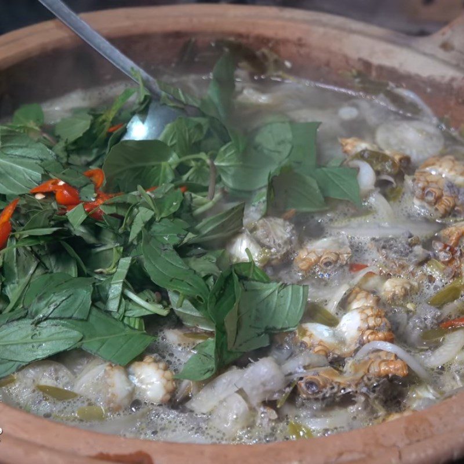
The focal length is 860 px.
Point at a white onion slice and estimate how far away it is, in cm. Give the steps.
Location: (398, 353)
Edges: (365, 344), (430, 376)
Apparent size = sqrt((430 - 365)**2 + (376 - 344)**2) = 72 px
True size ~ 3.4 cm
Distance from the camera = focal length * true size / apparent size = 860 * 3.4 / 72 = 40.6 cm
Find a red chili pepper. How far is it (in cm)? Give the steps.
Location: (59, 191)
Edges: (35, 187), (79, 198)
Apparent size = sqrt((79 - 35)**2 + (198 - 187)**2) = 45 px
True size ~ 2.4 cm
Distance from the camera = focal length * true size / apparent size = 860 * 2.4 / 45 = 45.9 cm
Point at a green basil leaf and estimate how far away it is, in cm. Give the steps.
Location: (109, 337)
Edges: (62, 321), (143, 350)
Apparent size = sqrt((143 - 62)**2 + (350 - 321)**2) = 86 px
True size ~ 4.1 cm
Distance from the camera = focal length * true size / apparent size = 860 * 4.1 / 86 = 41.0 cm
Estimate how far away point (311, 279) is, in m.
0.472
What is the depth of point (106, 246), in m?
0.446
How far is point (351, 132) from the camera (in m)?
0.587
